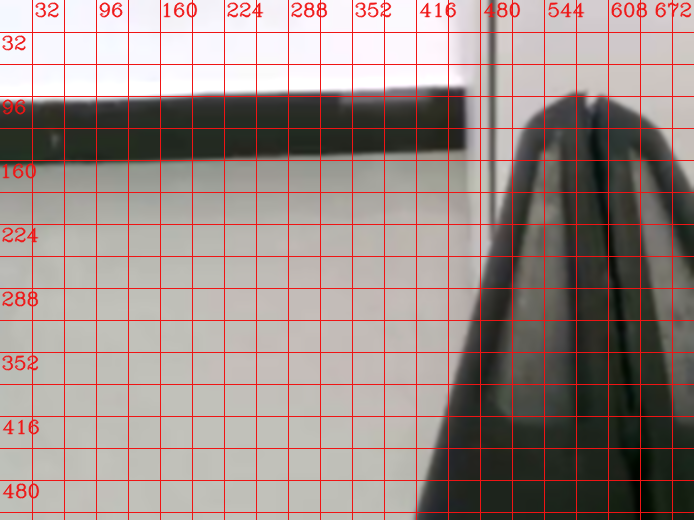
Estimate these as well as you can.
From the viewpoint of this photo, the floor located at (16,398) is 71 centimeters away.
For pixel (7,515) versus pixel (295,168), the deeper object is pixel (295,168).
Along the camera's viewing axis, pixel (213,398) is 68 centimeters out.
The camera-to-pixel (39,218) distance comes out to 80 centimeters.
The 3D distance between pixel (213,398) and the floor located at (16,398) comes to 13 centimeters.
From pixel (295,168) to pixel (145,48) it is 15 centimeters.
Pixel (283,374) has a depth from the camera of 69 centimeters.
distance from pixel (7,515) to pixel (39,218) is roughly 25 centimeters
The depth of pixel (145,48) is 76 centimeters.
